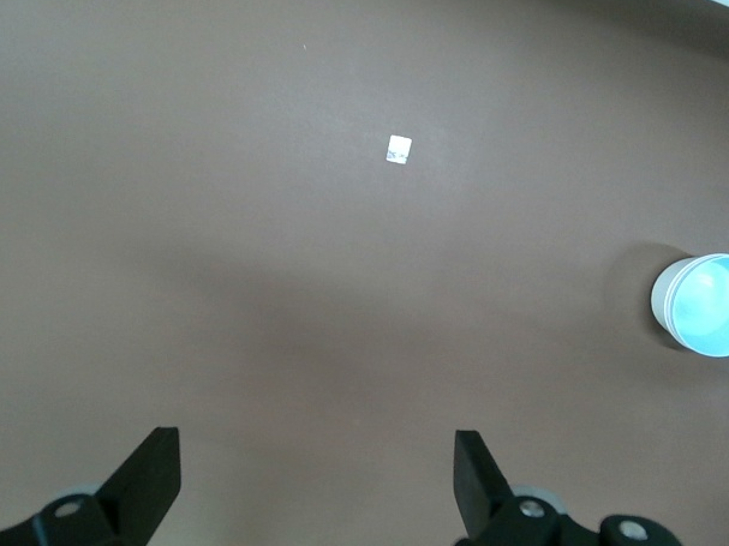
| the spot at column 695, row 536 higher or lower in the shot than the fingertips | Lower |
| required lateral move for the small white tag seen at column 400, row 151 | Right |
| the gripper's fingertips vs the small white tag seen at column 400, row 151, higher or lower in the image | Lower |
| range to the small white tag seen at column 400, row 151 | 55.7 cm |
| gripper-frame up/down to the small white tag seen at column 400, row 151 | Up 16.0 cm |
